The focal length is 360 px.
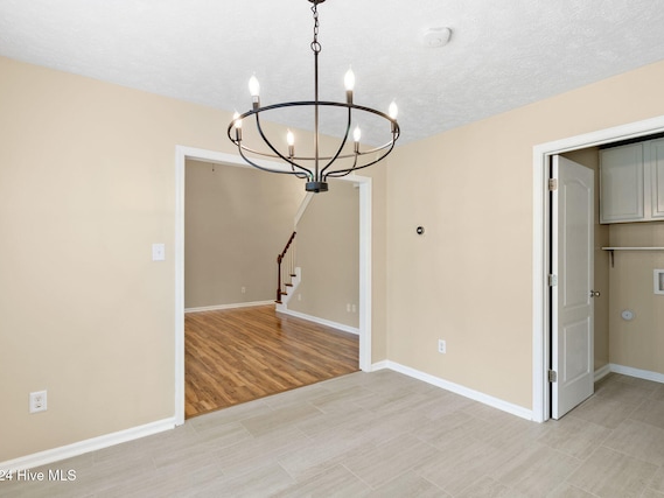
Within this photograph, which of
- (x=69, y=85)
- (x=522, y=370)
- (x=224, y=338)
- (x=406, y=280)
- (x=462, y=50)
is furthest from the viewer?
(x=224, y=338)

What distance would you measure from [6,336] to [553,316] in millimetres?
3775

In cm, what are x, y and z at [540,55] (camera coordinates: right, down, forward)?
(124, -115, 212)

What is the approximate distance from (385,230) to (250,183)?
4955 millimetres

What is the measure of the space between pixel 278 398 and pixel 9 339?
1987mm

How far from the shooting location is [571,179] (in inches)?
115

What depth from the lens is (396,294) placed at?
405 cm

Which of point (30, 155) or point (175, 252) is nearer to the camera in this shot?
point (30, 155)

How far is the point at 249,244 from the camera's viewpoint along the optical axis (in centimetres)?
828

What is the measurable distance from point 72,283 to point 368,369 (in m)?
2.82

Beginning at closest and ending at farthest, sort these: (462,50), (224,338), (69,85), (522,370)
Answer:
(462,50) < (69,85) < (522,370) < (224,338)

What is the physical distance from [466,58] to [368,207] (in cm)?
201

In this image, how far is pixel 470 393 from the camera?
326 cm

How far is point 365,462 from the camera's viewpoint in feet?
7.63

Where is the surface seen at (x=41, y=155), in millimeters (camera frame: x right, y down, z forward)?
(-1845, -595, 2367)

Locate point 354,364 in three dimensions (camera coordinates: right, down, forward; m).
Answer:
(0.27, 1.36, 4.25)

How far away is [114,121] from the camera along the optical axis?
2.60m

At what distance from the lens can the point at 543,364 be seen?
2.78 meters

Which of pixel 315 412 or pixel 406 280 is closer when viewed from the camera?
pixel 315 412

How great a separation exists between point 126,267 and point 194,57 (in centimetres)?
150

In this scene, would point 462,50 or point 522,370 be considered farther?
point 522,370

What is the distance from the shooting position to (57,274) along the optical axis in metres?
2.42

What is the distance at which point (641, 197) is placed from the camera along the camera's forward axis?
11.6 ft
